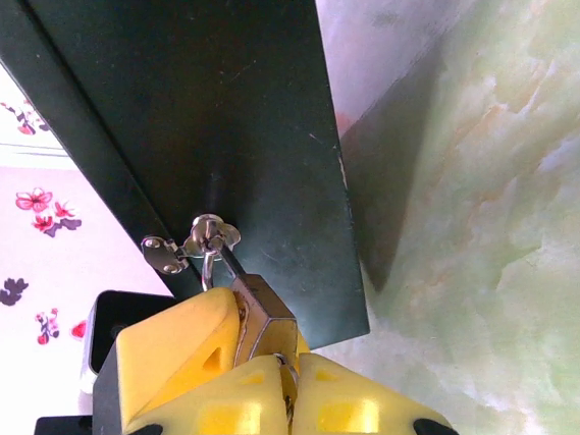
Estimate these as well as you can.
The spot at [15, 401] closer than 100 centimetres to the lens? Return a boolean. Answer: True
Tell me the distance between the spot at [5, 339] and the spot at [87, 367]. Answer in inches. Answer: 28.6 inches.
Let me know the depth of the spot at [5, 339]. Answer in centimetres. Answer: 71.0 centimetres.
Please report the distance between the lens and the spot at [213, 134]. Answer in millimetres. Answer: 122 millimetres.
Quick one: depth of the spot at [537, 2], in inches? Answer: 5.9 inches.
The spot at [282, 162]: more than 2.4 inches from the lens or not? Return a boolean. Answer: True
